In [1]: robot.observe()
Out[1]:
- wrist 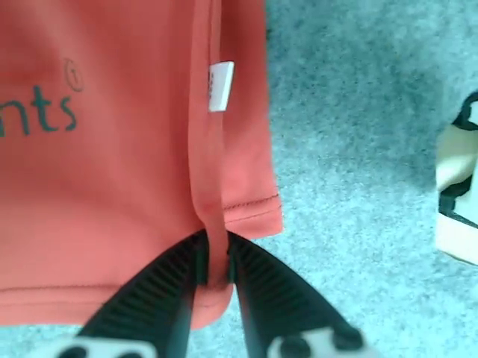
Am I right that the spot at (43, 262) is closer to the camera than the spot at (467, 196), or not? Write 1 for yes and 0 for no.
1
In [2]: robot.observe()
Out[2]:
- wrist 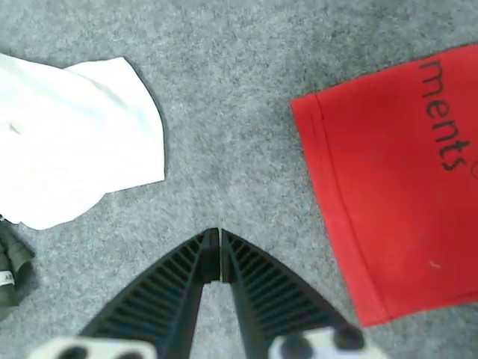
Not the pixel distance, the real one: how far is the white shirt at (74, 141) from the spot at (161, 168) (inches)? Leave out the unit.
2.5
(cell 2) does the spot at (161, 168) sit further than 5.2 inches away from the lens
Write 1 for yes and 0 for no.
1
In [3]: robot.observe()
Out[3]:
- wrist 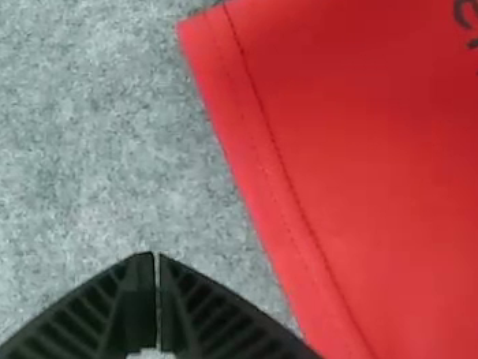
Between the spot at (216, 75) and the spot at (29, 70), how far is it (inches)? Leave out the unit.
2.6
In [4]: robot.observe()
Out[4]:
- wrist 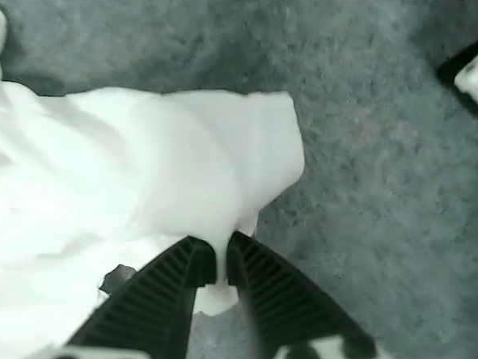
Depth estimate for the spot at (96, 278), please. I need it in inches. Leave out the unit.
8.1
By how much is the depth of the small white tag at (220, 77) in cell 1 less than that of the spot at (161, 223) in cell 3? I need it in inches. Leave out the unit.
3.4
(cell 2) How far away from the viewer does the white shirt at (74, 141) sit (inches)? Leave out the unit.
9.5
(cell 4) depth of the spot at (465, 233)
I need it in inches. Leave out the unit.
8.7
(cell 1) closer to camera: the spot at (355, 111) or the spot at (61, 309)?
spot at (61, 309)
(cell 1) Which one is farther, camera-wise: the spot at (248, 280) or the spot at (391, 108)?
spot at (391, 108)
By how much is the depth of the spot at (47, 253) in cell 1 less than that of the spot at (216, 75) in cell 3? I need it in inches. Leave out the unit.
2.2
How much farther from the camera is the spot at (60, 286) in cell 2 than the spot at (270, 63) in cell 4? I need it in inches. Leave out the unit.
1.7
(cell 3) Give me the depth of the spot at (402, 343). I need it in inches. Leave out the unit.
7.5
